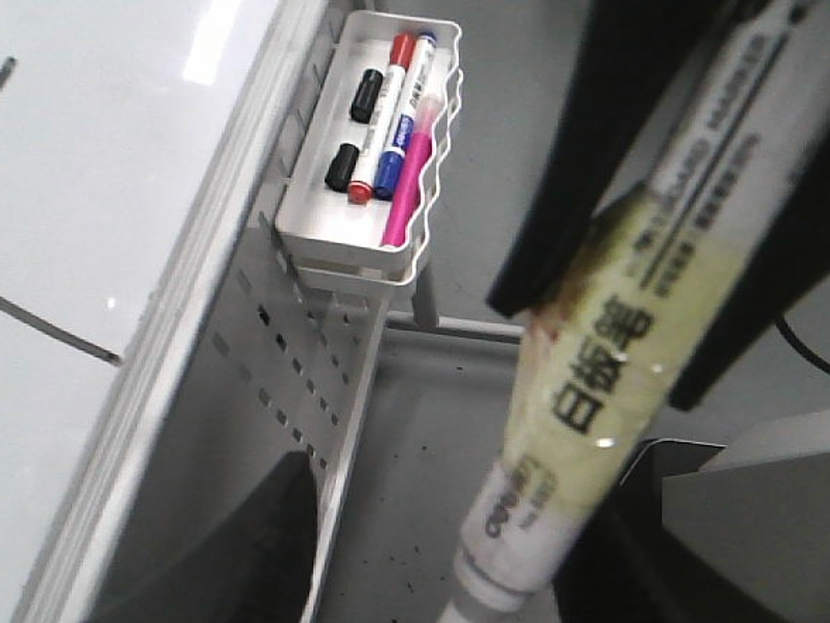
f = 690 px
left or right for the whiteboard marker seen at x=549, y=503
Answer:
right
